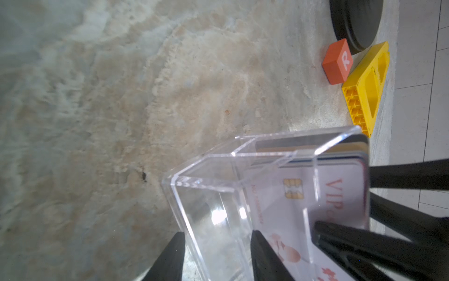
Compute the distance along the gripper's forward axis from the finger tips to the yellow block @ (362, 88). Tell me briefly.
Approx. 171 mm.
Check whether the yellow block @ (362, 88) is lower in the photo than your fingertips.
No.
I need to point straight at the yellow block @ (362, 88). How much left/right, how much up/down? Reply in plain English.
210 mm right and 59 mm up to line up with the yellow block @ (362, 88).
